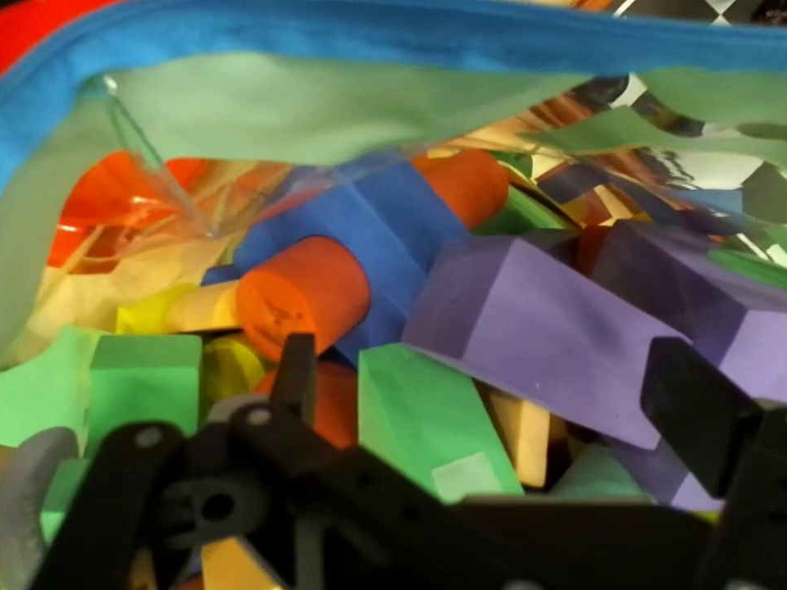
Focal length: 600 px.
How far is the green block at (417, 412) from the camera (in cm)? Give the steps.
Real size ~ 6.2 cm
Edge pixels: (358, 371), (522, 486)
Size in pixels = sqrt((522 - 358)**2 + (486 - 371)**2) = 200 px
Distance from the camera = focal length * real size / size in pixels = 600 * 6.2 / 200 = 18.6 cm
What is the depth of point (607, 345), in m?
0.173
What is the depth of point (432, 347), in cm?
17.0
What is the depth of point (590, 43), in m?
0.086
